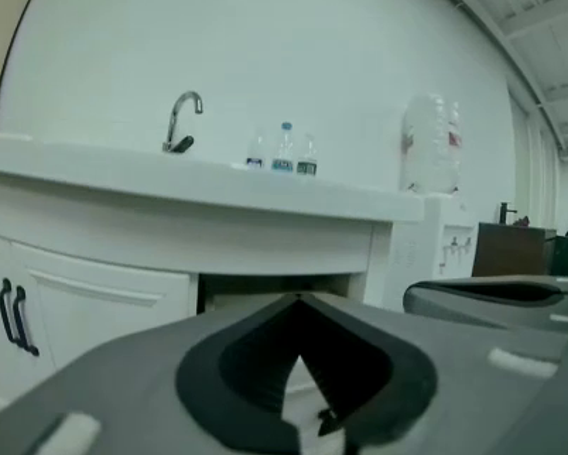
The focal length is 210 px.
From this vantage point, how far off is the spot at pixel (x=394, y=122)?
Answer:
From the lens, the spot at pixel (x=394, y=122) is about 877 mm away.
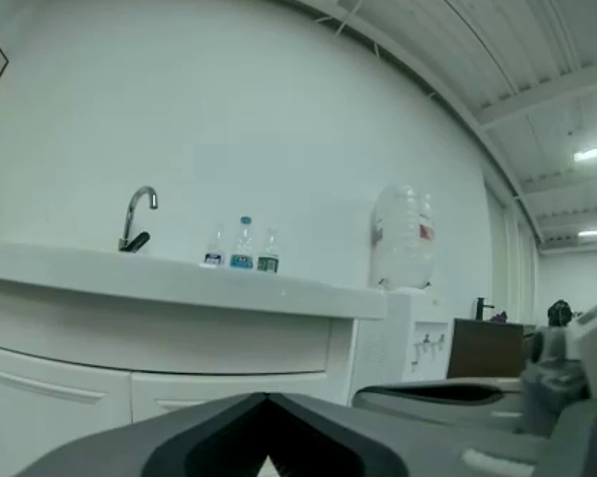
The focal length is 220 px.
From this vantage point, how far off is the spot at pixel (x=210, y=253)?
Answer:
From the lens, the spot at pixel (x=210, y=253) is about 623 mm away.
